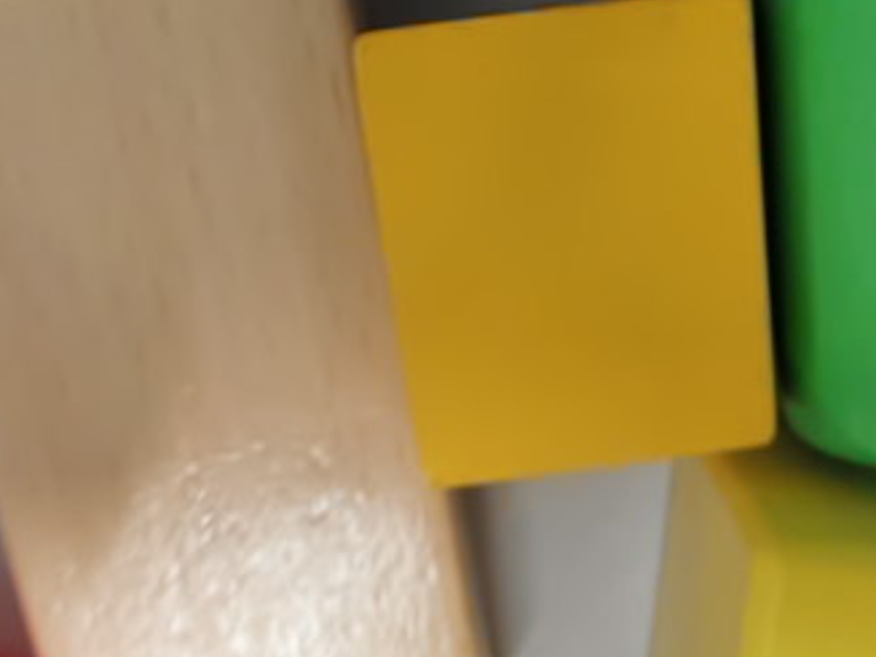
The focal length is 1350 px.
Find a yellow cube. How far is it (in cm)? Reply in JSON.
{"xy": [563, 156], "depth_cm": 11.7}
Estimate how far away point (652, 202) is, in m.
0.119
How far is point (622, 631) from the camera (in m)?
0.166
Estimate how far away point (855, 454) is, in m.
0.129
